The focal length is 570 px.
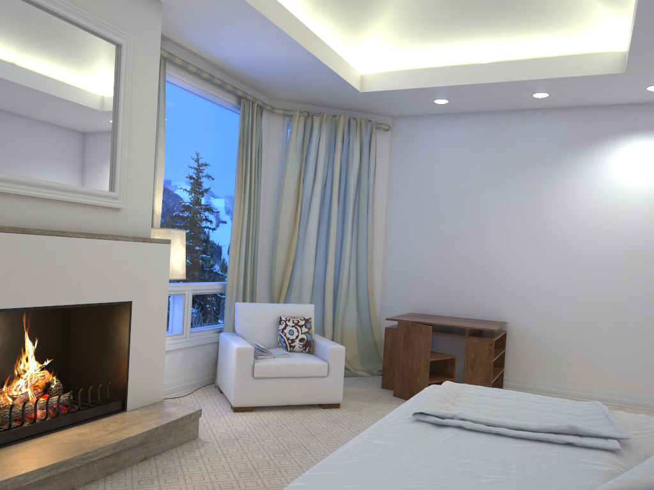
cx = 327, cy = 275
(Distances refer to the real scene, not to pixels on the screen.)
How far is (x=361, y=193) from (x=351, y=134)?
0.56 metres

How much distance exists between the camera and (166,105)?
405cm

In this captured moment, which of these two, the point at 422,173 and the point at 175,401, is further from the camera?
the point at 422,173

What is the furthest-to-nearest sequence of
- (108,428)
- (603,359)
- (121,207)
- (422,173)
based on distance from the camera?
(422,173), (603,359), (121,207), (108,428)

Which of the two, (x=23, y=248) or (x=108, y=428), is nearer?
(x=23, y=248)

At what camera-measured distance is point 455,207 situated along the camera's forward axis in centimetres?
529

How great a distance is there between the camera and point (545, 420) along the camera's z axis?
78.8 inches

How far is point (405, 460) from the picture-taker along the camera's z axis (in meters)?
1.61

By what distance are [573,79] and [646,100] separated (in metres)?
0.85

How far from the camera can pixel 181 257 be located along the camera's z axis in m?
3.63

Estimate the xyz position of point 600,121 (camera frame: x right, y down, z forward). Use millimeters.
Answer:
(2308, -1301, 4780)

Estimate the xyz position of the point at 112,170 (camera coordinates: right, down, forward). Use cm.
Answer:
(-114, -56, 302)

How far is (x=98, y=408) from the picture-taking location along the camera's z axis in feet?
9.68

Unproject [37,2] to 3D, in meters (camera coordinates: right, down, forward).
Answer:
(-1.30, -1.22, 2.53)

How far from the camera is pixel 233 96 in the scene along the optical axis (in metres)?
4.62

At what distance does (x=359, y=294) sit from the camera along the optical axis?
5.40 m

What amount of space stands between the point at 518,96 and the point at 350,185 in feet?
5.35

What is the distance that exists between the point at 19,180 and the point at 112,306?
35.0 inches

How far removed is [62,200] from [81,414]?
107cm

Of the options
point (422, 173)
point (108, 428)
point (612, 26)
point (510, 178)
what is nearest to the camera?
point (108, 428)

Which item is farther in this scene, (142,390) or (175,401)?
(175,401)

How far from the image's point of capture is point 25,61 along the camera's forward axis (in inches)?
99.4

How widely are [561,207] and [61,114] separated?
3971 millimetres
